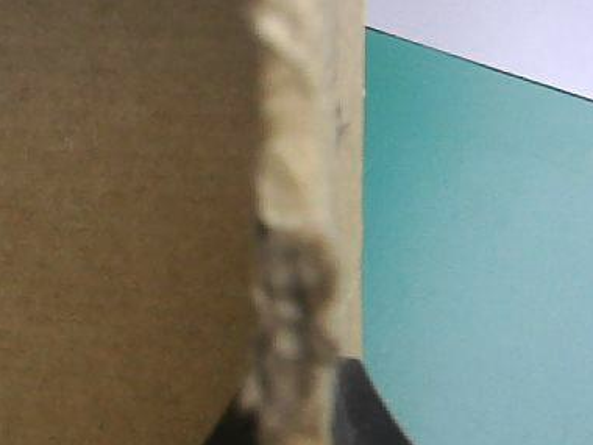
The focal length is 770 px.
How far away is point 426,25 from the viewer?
1.736ft

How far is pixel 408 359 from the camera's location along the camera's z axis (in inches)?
16.33

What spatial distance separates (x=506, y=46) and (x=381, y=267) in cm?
18.4

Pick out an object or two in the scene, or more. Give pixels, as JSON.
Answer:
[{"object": "box", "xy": [16, 186]}, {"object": "cover", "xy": [33, 217]}]

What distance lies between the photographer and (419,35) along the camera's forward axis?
0.525m

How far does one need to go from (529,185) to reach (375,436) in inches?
15.33

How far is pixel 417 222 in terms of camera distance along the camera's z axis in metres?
0.454

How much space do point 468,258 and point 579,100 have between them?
0.435ft

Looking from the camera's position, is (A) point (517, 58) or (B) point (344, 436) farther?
(A) point (517, 58)

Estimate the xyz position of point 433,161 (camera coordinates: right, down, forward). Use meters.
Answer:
(0.084, -0.037, 0.473)

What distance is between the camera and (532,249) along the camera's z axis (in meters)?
0.440

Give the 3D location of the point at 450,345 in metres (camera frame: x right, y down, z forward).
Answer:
(0.083, 0.066, 0.417)

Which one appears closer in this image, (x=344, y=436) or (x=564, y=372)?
(x=344, y=436)

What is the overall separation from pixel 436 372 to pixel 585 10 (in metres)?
0.277

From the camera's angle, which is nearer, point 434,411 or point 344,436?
point 344,436

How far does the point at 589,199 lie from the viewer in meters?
0.451

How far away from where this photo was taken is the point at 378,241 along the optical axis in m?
0.450

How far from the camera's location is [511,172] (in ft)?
1.523
